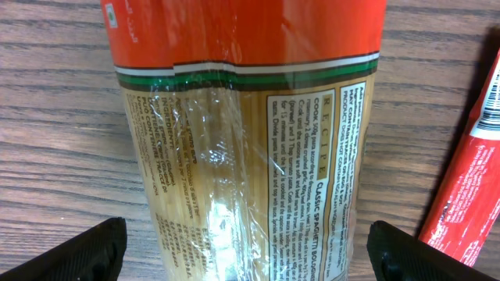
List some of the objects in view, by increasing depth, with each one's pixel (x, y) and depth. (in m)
spaghetti pasta package: [248, 119]; 0.066 m
red packet: [466, 207]; 0.115 m

